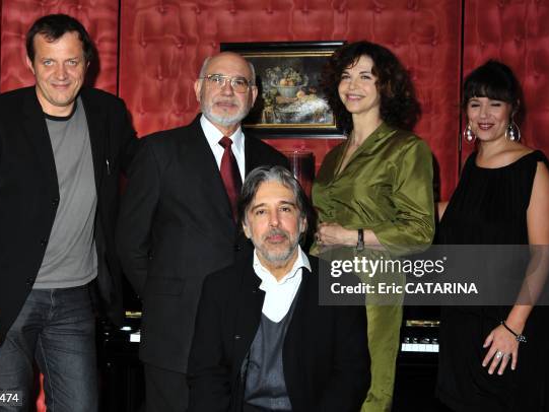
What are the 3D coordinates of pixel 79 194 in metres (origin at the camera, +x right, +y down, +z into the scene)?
(-0.75, -0.04, 2.48)

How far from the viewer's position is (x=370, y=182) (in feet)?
8.24

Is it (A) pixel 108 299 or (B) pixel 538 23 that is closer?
(A) pixel 108 299

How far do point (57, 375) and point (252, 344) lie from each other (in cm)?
92

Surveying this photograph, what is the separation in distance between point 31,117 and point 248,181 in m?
0.87

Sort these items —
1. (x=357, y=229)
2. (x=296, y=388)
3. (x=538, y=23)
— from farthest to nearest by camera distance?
(x=538, y=23), (x=357, y=229), (x=296, y=388)

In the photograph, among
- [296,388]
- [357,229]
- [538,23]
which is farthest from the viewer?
[538,23]

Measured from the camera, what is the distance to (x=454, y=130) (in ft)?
12.4

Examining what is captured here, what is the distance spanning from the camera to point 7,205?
237cm

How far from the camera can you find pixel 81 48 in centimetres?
249

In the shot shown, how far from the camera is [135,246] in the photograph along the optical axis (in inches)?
95.5

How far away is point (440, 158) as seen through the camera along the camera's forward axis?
3.78 metres

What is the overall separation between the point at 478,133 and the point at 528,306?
756 millimetres

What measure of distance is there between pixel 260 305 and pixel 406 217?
710 mm

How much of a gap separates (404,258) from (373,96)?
876 mm

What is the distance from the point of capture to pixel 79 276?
250 centimetres

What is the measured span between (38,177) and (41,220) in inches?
6.3

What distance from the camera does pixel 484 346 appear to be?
2.65 m

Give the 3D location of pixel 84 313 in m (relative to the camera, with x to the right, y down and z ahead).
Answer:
(-0.75, 0.42, 2.56)

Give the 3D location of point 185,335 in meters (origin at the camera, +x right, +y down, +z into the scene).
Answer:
(-0.33, 0.48, 2.38)

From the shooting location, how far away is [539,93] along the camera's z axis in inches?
142

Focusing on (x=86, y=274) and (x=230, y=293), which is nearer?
(x=230, y=293)

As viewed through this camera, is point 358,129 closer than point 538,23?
Yes
